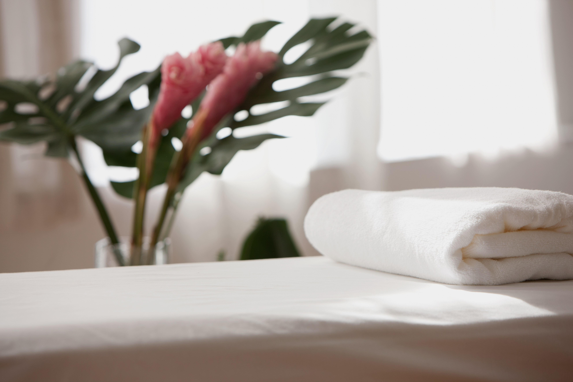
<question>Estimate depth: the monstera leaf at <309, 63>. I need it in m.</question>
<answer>1.19 meters.</answer>
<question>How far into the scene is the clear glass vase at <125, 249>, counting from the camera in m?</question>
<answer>1.14 meters.</answer>
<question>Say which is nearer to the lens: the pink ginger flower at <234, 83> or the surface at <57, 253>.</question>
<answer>The pink ginger flower at <234, 83>.</answer>
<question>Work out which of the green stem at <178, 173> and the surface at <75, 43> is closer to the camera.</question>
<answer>The green stem at <178, 173>.</answer>
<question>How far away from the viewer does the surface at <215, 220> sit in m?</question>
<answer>1.51 meters.</answer>
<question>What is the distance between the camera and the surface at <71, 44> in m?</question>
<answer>1.49 meters.</answer>
